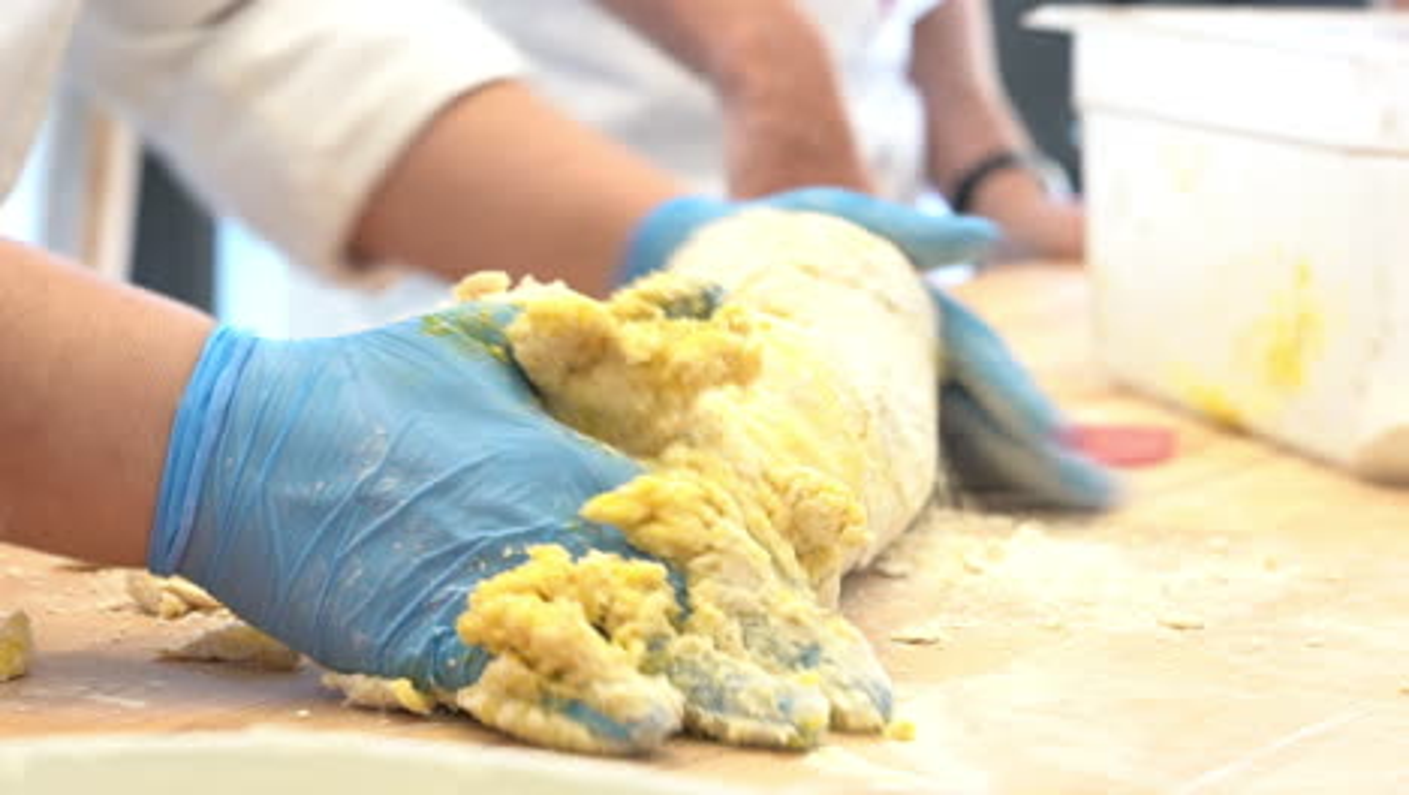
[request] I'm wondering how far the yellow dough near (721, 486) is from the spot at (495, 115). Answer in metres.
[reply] Straight line: 0.344 m.
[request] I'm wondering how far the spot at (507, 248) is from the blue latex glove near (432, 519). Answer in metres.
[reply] Straight line: 0.364 m.
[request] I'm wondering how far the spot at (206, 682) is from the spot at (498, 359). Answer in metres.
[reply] Straight line: 0.109 m.
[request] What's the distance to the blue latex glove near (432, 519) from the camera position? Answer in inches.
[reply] Estimated at 31.0 in.
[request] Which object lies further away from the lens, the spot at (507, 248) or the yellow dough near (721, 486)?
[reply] the spot at (507, 248)
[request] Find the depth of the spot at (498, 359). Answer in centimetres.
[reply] 81.7 cm or so.
